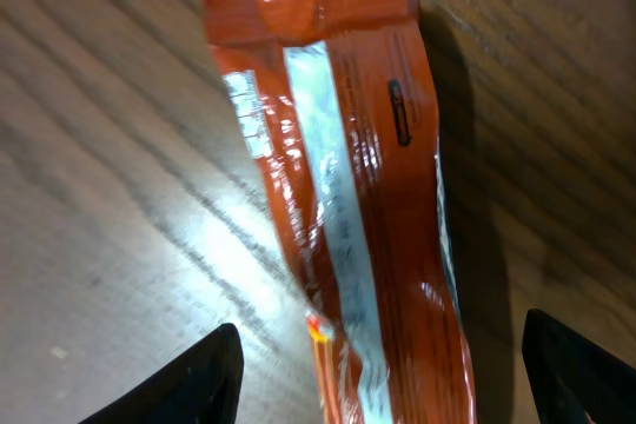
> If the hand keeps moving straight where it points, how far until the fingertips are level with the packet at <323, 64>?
Approx. 16 millimetres
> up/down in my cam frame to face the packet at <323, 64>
Up
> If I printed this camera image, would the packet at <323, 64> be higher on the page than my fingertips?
Yes
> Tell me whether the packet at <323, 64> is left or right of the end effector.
Left
